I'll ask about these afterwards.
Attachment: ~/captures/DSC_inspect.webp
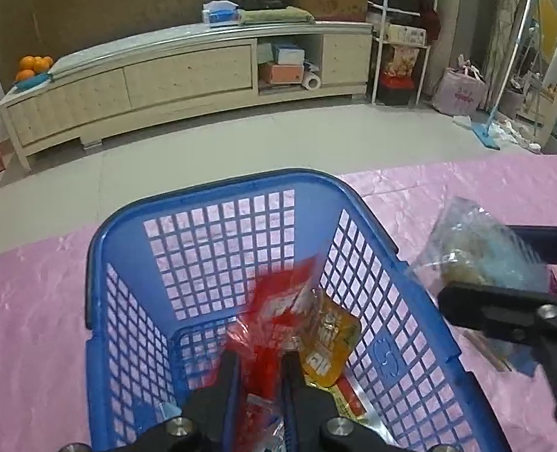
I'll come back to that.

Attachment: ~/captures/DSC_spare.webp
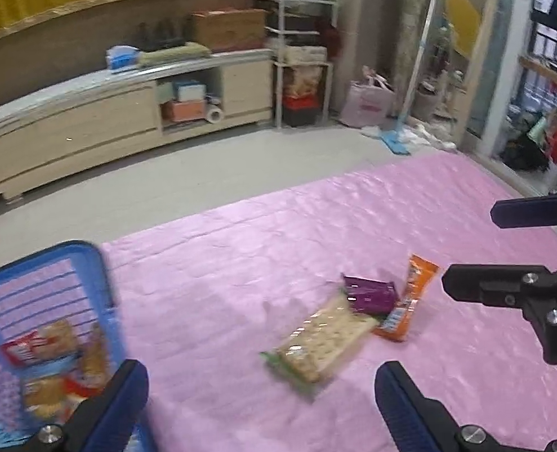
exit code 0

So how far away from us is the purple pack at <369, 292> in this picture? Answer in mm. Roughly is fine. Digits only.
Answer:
374
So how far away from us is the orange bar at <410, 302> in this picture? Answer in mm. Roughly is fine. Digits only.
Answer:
353
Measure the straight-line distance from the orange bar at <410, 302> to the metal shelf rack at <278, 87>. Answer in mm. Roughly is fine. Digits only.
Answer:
1459
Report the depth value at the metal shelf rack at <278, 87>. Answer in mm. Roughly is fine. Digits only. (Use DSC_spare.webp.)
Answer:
1591
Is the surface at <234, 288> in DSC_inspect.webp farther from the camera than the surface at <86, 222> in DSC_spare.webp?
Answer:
nope
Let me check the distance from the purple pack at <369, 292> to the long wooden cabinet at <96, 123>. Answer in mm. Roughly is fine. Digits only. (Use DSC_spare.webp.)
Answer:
1340
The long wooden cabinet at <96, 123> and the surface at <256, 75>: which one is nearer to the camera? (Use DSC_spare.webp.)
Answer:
long wooden cabinet at <96, 123>
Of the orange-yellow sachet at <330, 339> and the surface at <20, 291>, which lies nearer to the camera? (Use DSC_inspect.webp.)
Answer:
orange-yellow sachet at <330, 339>
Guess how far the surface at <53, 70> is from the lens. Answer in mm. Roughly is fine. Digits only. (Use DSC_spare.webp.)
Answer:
1274
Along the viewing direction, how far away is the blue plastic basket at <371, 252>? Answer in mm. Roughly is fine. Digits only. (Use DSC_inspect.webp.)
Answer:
212
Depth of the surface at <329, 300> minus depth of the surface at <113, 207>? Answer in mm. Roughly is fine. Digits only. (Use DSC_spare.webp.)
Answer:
-815
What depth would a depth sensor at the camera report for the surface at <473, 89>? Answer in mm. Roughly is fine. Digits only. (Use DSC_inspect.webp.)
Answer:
1485
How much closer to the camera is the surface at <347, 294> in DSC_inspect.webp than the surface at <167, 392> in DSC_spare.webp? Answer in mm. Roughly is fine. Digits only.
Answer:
52
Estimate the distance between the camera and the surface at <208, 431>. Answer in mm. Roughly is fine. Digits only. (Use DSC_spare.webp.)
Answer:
263
